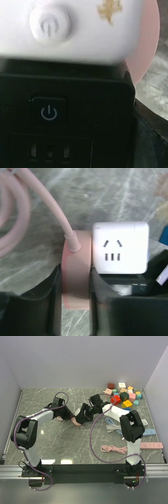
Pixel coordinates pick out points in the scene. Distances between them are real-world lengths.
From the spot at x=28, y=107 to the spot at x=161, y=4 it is 11 centimetres.
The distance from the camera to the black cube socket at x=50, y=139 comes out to 10 centimetres.
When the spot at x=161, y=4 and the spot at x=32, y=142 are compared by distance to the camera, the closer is the spot at x=32, y=142.
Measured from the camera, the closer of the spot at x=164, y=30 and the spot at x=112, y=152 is the spot at x=112, y=152.
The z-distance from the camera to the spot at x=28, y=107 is 10 centimetres.
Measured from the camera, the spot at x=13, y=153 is 11 centimetres away.
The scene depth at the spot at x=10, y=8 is 9 centimetres.
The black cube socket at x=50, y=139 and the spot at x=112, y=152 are 2 centimetres apart.
